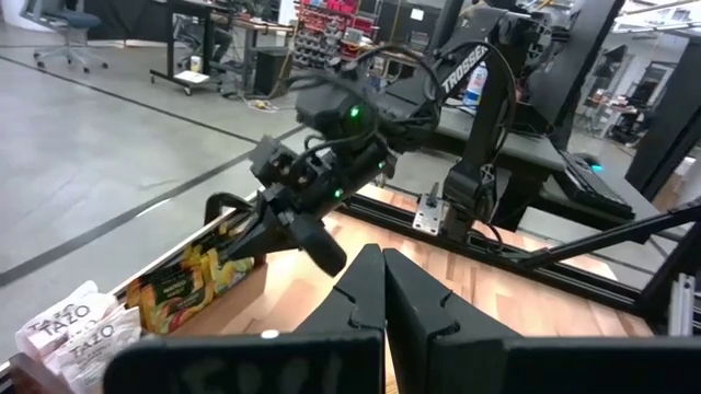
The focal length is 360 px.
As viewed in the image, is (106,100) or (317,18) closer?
(106,100)

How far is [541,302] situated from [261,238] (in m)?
0.492

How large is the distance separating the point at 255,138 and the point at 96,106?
53.58 inches

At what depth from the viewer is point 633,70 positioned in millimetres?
4182

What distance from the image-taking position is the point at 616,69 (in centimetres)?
422.0

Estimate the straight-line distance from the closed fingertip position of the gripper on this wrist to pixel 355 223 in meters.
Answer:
0.585

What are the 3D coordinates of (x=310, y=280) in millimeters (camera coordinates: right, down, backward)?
(-63, 118, -522)

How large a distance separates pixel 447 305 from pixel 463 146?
0.912 m

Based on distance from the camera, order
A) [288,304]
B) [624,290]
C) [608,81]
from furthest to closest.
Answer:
[608,81] → [624,290] → [288,304]

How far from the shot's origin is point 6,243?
1.515 meters

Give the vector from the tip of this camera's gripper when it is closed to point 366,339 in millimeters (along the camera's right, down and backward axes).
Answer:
(-9, -5, 73)

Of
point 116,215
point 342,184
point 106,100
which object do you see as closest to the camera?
point 342,184

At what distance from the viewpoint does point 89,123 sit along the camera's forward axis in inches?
106.49

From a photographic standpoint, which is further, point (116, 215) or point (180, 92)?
point (180, 92)

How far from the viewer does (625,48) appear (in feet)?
13.583

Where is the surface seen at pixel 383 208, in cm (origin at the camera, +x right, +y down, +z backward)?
(6.3, 1.7, -74.3)

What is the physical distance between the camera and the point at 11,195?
1.794 m

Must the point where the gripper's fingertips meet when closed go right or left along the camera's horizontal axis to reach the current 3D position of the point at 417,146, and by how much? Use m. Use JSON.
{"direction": "right", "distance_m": 0.062}

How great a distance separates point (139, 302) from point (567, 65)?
102.3 centimetres

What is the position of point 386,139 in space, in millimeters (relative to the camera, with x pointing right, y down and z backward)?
(35, -66, -385)

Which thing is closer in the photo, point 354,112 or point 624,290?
point 354,112

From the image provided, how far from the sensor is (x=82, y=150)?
2329 millimetres

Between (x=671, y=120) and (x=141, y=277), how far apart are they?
436.5 centimetres

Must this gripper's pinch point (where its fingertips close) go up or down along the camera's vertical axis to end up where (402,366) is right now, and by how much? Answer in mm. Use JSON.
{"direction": "down", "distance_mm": 18}

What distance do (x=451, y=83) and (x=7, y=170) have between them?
257.4 centimetres

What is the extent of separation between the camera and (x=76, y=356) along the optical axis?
11.02 inches

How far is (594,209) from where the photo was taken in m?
0.879
